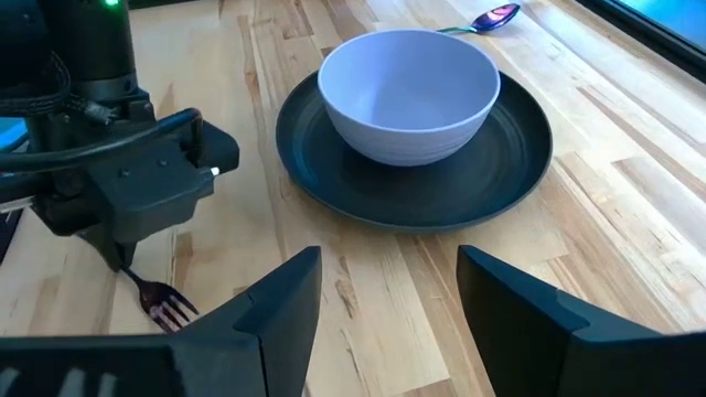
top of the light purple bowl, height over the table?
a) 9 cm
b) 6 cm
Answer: a) 9 cm
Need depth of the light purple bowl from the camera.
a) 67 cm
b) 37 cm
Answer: b) 37 cm
